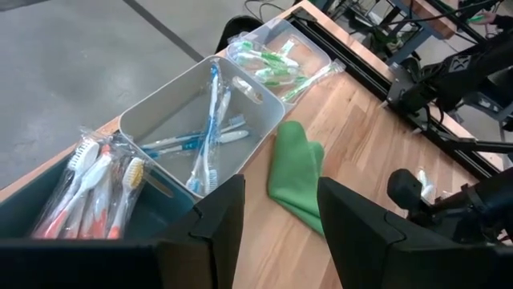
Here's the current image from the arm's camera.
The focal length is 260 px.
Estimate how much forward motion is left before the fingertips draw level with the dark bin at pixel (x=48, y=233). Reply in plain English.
Depth-wise, along the approach, the dark bin at pixel (x=48, y=233) lies in front of the fingers by 0.077 m.
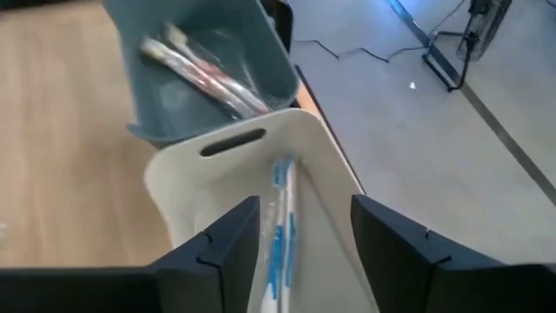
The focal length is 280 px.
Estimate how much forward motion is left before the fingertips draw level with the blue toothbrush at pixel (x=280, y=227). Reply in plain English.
Depth-wise, along the approach, the blue toothbrush at pixel (x=280, y=227) lies in front of the fingers by 0.121 m.
